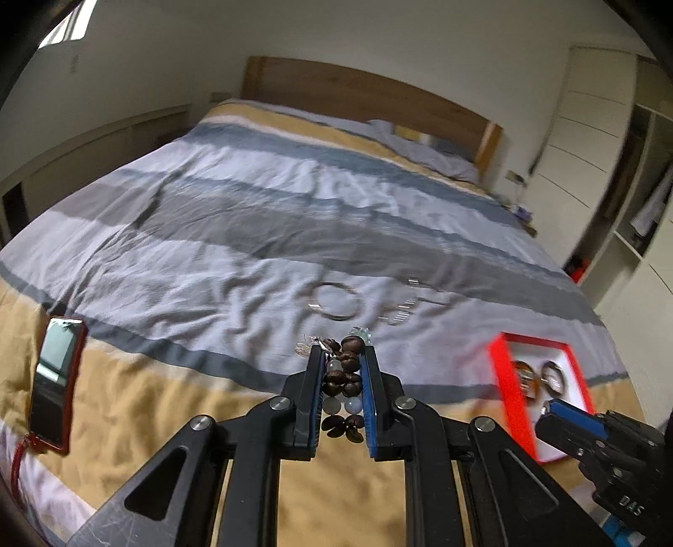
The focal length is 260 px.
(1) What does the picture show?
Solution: A robot-style gripper holds a beaded bracelet over a striped bed where a phone, some jewellery and a red-edged box are lying.
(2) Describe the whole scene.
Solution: A black gripper holds a bracelet of dark brown and pale beads above a bed with a striped grey, white, blue and yellow cover. On the bed are a phone in a red case, a thin bangle, a silvery piece of jewellery and a red-edged box with bangles in it. Behind are a wooden headboard, pale walls and a partly open white wardrobe, and part of a second black gripper shows at the right.
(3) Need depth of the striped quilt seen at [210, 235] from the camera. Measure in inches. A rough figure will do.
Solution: 14 inches
